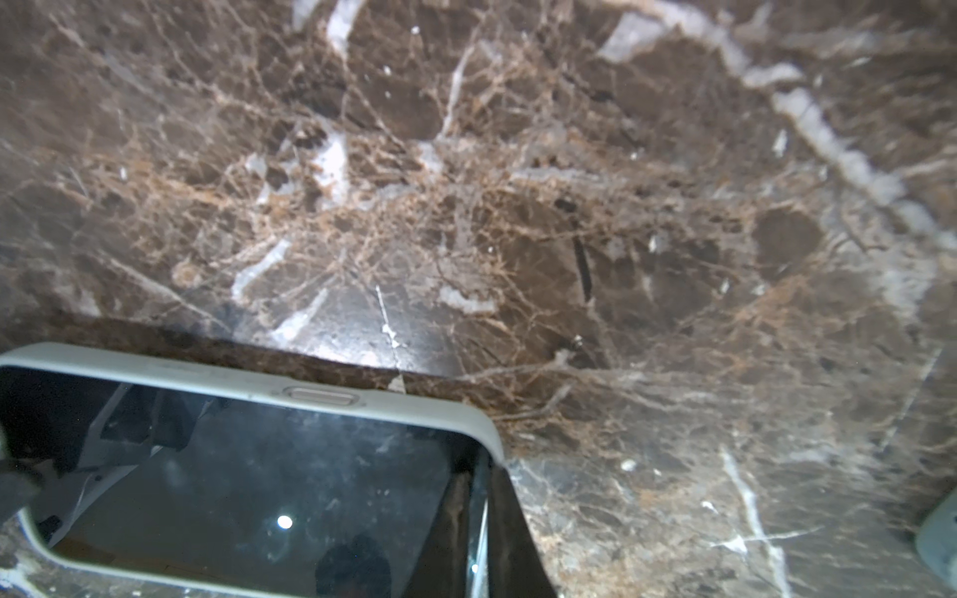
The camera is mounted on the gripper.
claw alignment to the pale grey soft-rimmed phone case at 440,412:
10 mm to the left, 18 mm up
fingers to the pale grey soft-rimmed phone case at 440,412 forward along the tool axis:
9 mm
